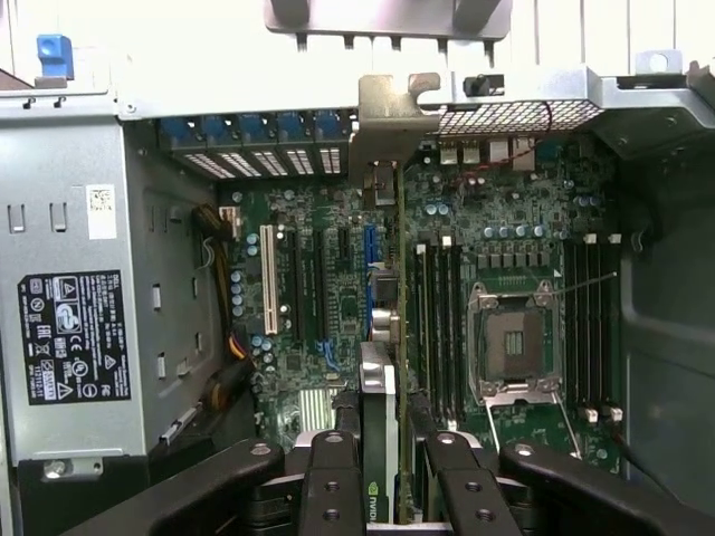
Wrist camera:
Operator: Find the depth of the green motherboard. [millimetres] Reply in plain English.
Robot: From the look of it, the green motherboard is 359 millimeters from the camera.
